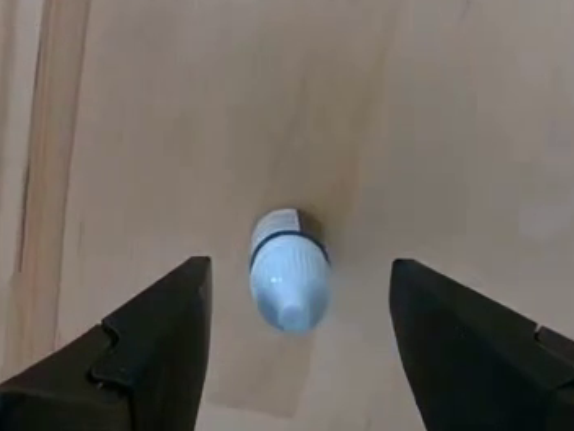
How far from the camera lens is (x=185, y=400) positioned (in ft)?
0.28

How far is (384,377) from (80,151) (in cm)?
10.6

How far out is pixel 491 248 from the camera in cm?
15.0

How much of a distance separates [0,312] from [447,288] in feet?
0.39

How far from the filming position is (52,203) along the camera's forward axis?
0.14 m

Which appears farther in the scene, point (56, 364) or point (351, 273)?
point (351, 273)

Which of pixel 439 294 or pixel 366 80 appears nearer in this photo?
pixel 439 294

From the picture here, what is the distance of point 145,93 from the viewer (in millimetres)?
134

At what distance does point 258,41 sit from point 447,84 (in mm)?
51

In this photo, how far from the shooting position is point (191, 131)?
0.449ft

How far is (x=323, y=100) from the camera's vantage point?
0.14 metres

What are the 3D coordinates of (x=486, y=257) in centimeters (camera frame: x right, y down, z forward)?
(5.6, 1.1, 15.1)

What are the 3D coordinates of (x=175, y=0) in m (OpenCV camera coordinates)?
(-0.028, -0.054, 0.130)

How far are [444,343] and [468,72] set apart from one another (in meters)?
0.08

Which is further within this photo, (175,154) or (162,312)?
(175,154)

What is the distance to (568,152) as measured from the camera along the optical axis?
146mm

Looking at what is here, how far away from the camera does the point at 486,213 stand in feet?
0.49

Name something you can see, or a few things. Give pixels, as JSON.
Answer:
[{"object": "single small bottle", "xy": [287, 271]}]
